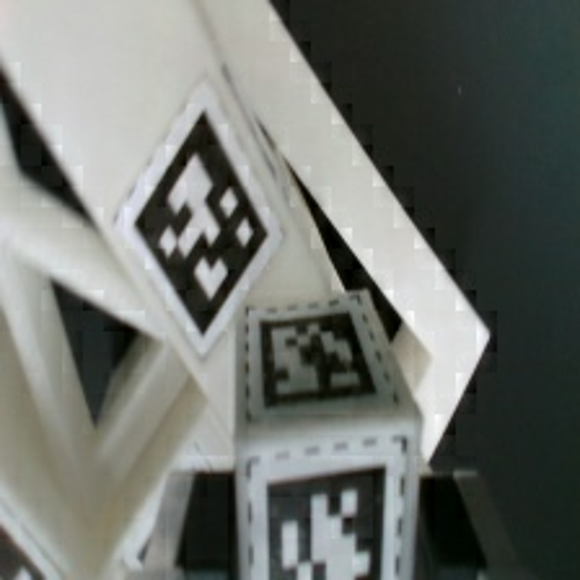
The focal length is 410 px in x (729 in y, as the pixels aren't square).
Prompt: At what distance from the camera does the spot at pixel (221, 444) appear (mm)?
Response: 95

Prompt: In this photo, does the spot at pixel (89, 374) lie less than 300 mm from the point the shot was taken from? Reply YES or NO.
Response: YES

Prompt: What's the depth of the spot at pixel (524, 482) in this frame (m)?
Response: 0.236

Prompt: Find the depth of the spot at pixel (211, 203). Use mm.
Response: 82

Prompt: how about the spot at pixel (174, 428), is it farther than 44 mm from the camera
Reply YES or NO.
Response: YES

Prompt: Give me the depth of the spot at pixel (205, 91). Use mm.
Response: 78

